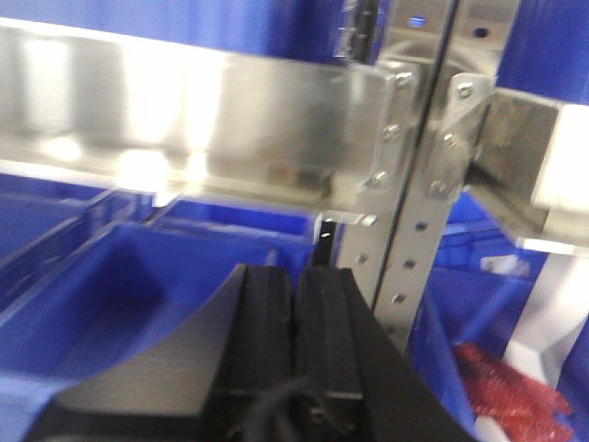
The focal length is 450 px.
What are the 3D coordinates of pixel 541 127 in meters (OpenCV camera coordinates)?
(0.176, -0.050, 0.316)

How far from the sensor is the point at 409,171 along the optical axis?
47.6 cm

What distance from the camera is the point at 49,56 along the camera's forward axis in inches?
11.71

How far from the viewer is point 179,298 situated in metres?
0.997

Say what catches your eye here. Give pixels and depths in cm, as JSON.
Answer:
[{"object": "perforated post", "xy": [414, 230], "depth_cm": 47.4}]

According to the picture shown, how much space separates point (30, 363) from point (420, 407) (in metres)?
0.794

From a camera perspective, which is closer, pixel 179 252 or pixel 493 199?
pixel 493 199

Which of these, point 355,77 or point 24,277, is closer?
point 355,77

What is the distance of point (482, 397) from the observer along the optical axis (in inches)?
32.65

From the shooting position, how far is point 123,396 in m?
0.062

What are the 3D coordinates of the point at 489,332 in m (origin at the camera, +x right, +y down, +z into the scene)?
(0.444, 0.289, 0.999)

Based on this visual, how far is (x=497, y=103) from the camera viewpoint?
0.391m

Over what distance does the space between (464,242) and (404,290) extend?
1.774ft

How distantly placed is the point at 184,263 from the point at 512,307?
704 mm

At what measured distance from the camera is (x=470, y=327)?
0.998 meters

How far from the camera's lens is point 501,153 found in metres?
0.384

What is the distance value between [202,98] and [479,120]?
0.255 metres

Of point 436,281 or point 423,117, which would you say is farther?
point 436,281
